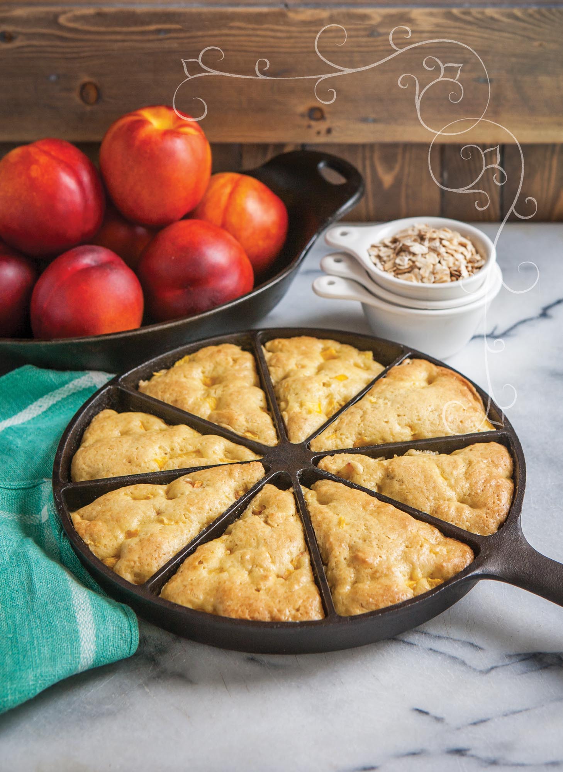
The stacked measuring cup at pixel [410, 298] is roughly 3.1 inches across.
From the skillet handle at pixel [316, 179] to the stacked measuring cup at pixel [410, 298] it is 5.5 inches.
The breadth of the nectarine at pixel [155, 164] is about 2.9 inches.
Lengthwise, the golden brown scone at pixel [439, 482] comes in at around 3.9 inches.
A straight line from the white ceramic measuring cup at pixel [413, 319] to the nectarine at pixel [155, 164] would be 7.3 inches long.
